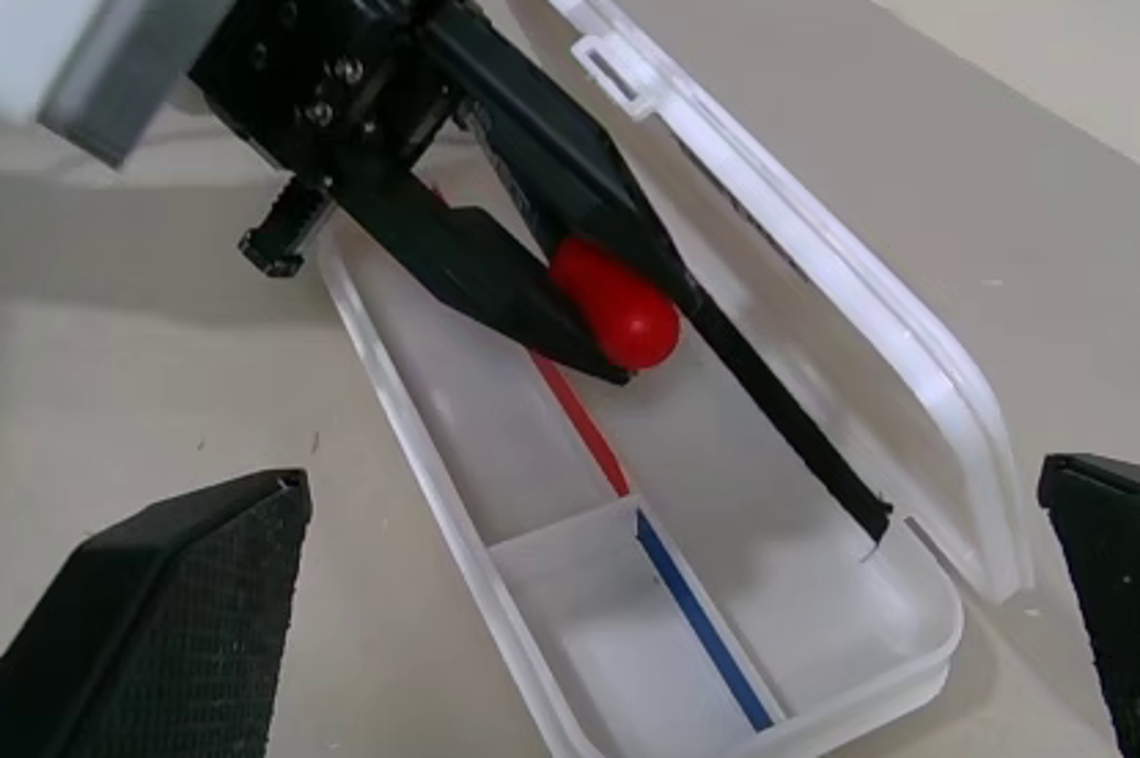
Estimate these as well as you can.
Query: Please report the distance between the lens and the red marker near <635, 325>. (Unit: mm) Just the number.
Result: 222
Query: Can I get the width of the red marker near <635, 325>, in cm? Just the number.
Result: 1.4
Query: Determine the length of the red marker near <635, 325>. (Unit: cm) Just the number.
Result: 3.2
